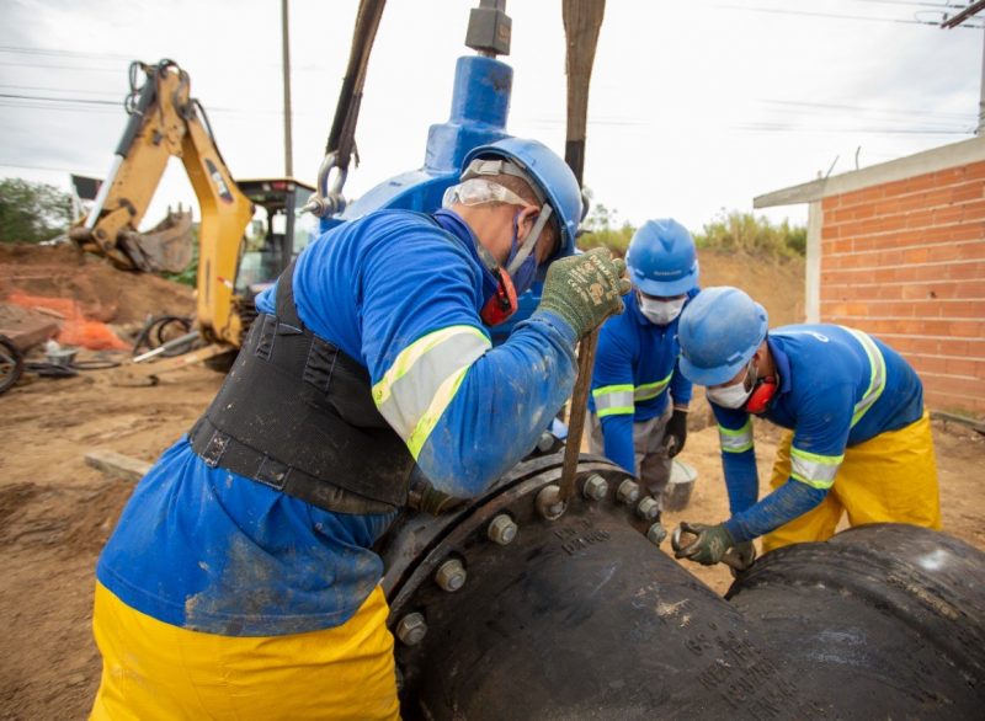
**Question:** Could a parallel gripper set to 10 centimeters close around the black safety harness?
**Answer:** No

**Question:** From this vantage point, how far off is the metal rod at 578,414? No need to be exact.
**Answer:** ~123 centimeters

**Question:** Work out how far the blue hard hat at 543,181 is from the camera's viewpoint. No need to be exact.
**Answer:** ~119 centimeters

